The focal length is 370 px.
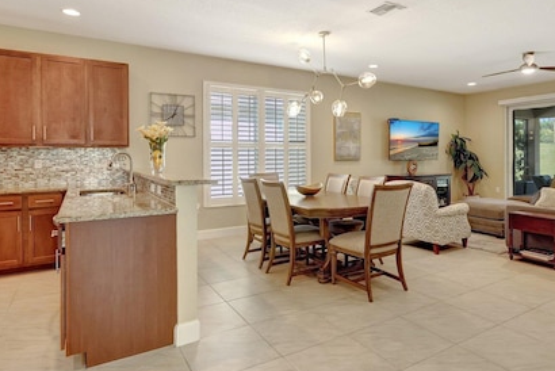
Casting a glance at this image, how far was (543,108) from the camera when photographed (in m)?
7.20

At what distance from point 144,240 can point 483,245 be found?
4561 mm

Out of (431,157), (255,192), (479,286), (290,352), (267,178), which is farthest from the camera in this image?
(431,157)

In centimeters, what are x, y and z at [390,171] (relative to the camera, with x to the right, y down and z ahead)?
(243, -31, 765)

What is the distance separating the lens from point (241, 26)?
13.9ft

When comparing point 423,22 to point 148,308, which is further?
point 423,22

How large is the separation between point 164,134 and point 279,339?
214cm

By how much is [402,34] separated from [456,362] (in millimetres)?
3634

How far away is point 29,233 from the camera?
436cm

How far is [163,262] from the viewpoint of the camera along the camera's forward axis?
8.78 ft

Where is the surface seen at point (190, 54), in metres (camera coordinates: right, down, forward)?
(-1.25, -1.94, 5.51)

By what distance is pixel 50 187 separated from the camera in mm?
4586

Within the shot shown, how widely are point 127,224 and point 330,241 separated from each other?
1.91 meters

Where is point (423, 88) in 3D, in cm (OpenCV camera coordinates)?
(334, -221, 798)

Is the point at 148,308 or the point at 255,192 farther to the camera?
the point at 255,192

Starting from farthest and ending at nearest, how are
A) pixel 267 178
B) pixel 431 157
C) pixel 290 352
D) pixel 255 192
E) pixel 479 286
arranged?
pixel 431 157 → pixel 267 178 → pixel 255 192 → pixel 479 286 → pixel 290 352

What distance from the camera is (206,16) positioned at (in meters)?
3.98

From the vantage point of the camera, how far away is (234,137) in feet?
19.4

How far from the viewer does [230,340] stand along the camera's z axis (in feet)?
9.01

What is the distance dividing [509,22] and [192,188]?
12.6 ft

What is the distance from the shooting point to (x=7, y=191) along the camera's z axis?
4.20m

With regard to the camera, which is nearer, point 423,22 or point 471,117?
point 423,22

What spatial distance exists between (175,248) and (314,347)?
46.0 inches
